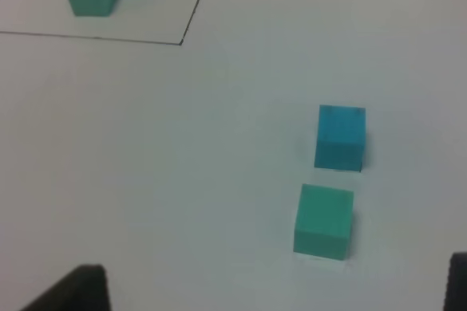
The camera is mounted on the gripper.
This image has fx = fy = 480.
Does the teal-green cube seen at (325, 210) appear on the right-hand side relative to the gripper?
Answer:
Yes.
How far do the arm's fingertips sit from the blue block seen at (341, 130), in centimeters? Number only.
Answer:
30.1
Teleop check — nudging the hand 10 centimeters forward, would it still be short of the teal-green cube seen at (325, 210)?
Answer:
Yes.
